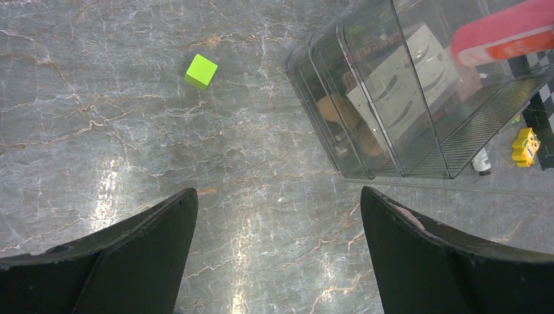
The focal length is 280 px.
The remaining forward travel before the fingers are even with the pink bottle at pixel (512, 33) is 10.7 centimeters.
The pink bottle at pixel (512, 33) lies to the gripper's right.
